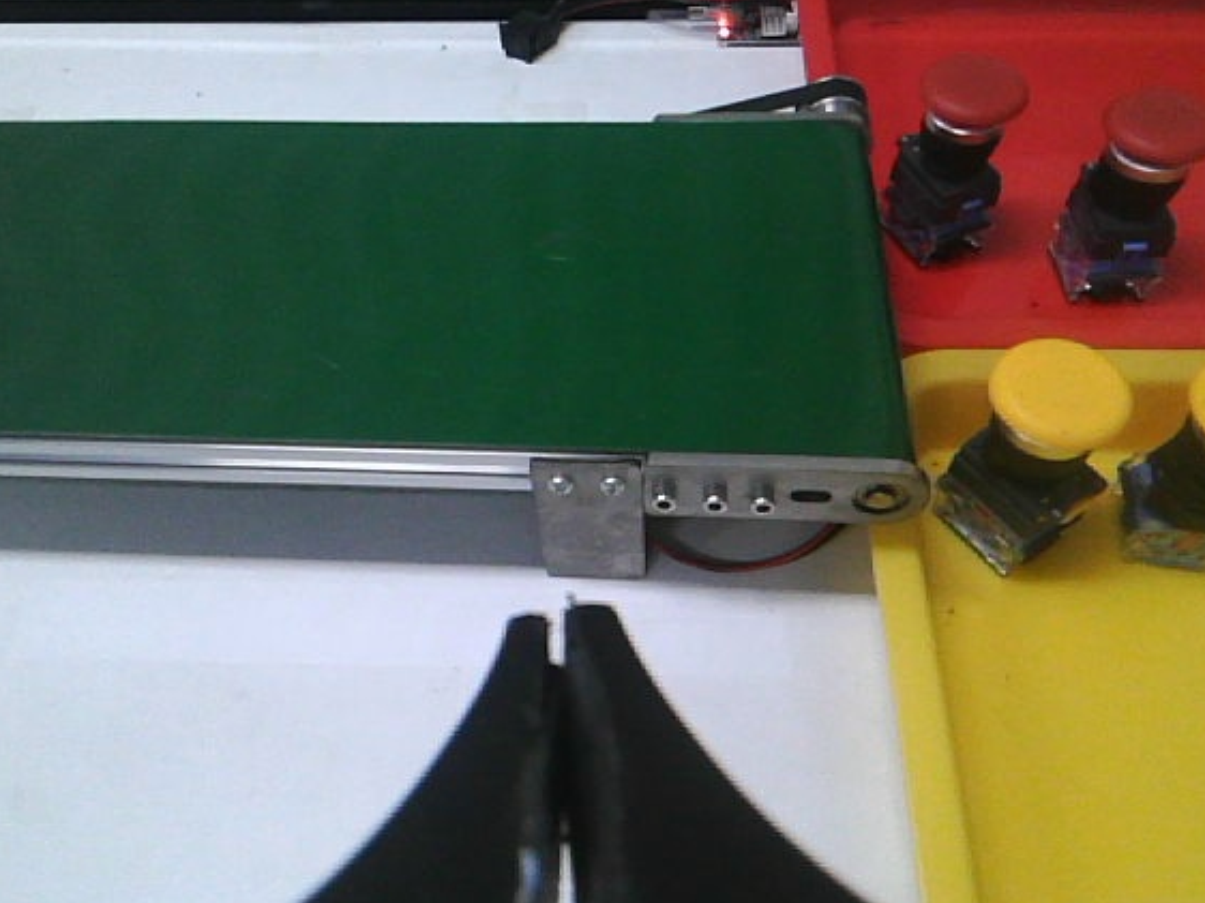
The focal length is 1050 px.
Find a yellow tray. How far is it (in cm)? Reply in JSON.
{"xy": [1070, 687], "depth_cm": 32.4}
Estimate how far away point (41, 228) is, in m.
0.379
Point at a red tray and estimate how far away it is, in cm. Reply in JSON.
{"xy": [1101, 20], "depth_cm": 51.7}
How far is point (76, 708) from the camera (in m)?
0.346
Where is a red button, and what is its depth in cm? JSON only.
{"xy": [972, 91], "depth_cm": 37.9}
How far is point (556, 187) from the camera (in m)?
0.374
